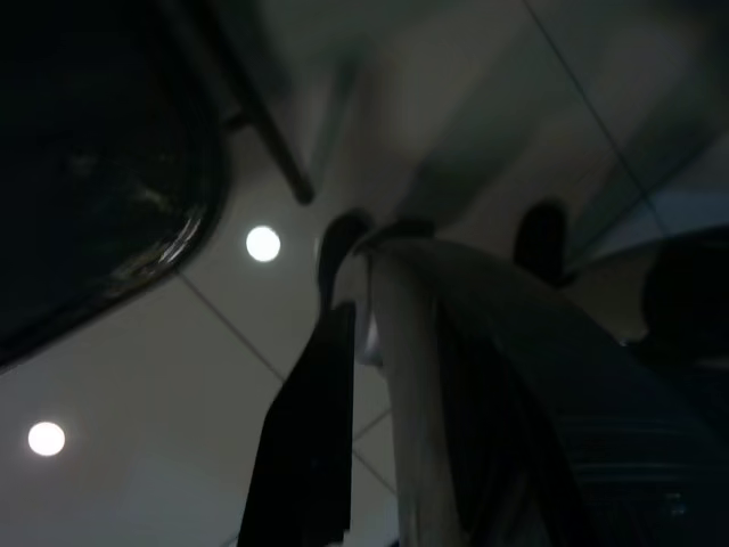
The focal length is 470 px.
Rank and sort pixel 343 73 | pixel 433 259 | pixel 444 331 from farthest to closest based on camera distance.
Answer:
pixel 343 73 → pixel 433 259 → pixel 444 331

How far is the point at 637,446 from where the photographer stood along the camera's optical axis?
0.079 metres

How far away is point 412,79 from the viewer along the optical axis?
0.583 metres

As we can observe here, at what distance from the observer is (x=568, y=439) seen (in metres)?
0.076

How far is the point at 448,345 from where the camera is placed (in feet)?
0.306

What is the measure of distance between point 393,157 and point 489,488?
21.61 inches

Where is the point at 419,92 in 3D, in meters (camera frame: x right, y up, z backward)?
(0.064, 0.225, -0.588)

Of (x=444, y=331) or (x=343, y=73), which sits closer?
(x=444, y=331)

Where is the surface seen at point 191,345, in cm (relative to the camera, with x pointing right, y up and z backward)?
(-22.9, -9.8, -59.8)

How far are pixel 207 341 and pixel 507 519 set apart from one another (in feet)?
1.901

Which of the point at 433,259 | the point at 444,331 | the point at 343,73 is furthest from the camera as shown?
the point at 343,73

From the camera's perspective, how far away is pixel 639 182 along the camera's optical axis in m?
0.652

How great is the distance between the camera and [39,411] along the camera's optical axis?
1.915 ft

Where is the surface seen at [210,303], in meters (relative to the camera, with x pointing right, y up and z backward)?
(-0.203, -0.043, -0.591)

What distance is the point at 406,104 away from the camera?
0.587 meters

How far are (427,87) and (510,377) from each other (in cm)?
57.0

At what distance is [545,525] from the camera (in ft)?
0.208

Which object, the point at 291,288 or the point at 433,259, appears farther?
the point at 291,288

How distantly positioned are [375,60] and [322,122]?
100 millimetres

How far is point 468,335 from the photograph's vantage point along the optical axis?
0.300 ft

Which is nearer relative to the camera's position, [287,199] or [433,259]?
[433,259]

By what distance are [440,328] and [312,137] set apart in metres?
0.515
